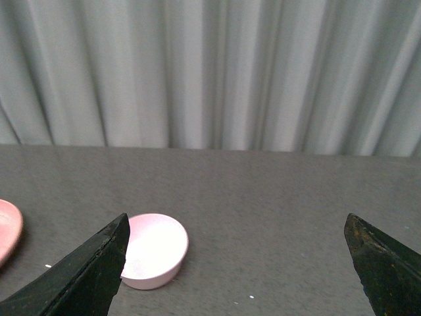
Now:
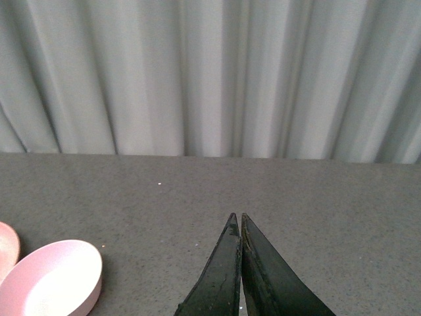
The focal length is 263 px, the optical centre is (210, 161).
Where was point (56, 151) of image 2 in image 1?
[49, 143]
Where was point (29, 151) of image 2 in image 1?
[23, 142]
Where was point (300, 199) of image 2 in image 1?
[269, 183]
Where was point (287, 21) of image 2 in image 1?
[258, 29]
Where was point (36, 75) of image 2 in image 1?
[33, 71]
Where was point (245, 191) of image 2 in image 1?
[222, 177]
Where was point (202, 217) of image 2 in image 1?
[183, 197]
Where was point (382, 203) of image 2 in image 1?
[339, 186]
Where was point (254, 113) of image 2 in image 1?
[232, 109]
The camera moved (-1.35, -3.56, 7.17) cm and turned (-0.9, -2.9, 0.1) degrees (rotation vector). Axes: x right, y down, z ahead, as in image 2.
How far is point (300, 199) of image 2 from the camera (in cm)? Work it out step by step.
In image 1: (269, 183)
Lens distortion: small
Without the rotation = (269, 183) rotated by (0.9, 2.9, -0.1) degrees = (283, 179)
Disparity in y = 179 − 199 = -20 px
Pixels from centre = 179 − 161 = 18 px
Depth = (focal length × move down − pixels from centre × move ahead) / disparity = (263 × (-3.56) − 18 × 7.17) / (-20) = (-936.28 − 129.06) / (-20) = -1065.34 / (-20) = 53.3 cm
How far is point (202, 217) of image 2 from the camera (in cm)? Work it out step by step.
In image 1: (183, 197)
Lens distortion: small
Without the rotation = (183, 197) rotated by (0.9, 2.9, -0.1) degrees = (196, 193)
Disparity in y = 193 − 217 = -24 px
Pixels from centre = 193 − 161 = 32 px
Depth = (focal length × move down − pixels from centre × move ahead) / disparity = (263 × (-3.56) − 32 × 7.17) / (-24) = (-936.28 − 229.44) / (-24) = -1165.72 / (-24) = 48.6 cm
